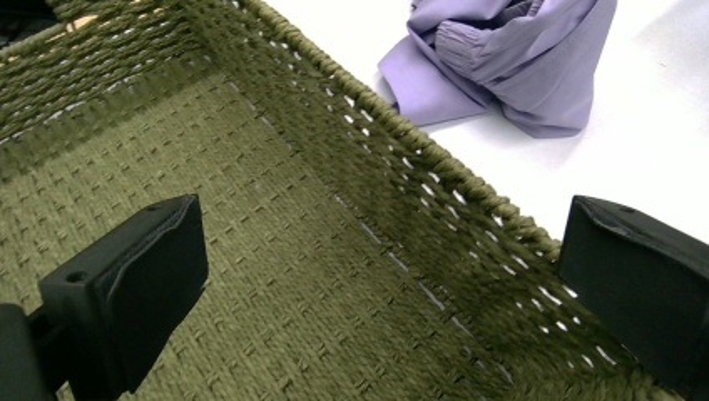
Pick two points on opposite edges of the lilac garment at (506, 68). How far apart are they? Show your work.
Real span ≈ 14.6 cm
Edge pixels: (380, 68), (594, 68)
Span in pixels = 594 − 380 = 214 px
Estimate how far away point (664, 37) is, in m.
0.326
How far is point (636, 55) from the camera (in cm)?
31.6
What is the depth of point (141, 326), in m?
0.066
